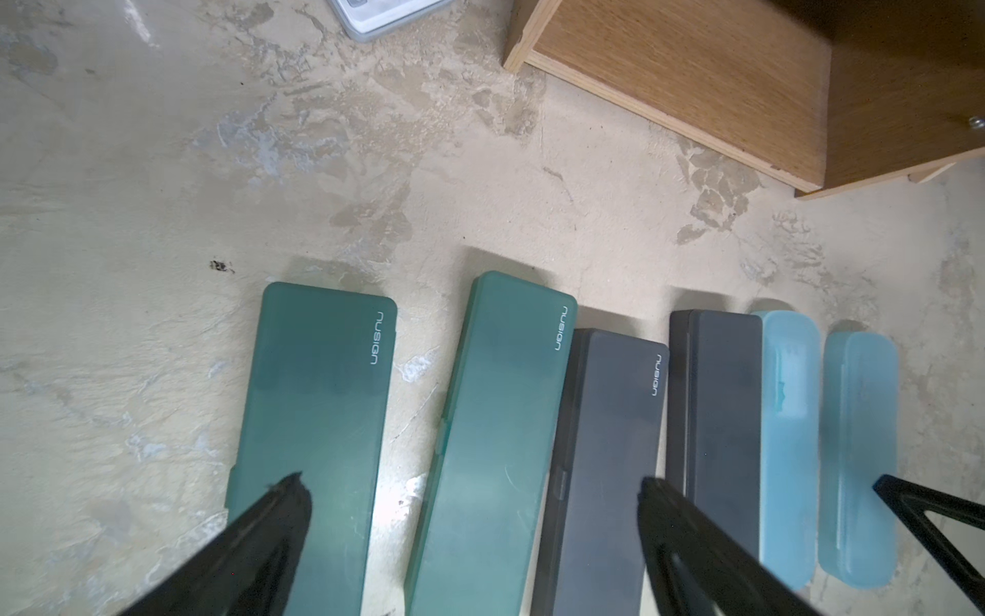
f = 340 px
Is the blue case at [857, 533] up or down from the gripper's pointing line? To aim directly at the blue case at [857, 533], the end effector must shift, in its own frame, down.
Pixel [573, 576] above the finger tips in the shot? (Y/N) N.
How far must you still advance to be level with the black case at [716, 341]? I'd say 15.6 cm.
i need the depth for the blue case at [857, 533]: 31.3 cm or so.
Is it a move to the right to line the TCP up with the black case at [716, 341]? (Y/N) Y
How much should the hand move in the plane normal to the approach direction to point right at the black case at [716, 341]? Move the gripper 18.0 cm right and 5.5 cm down.
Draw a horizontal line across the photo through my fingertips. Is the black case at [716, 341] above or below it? The black case at [716, 341] appears above the fingertips in the photo.
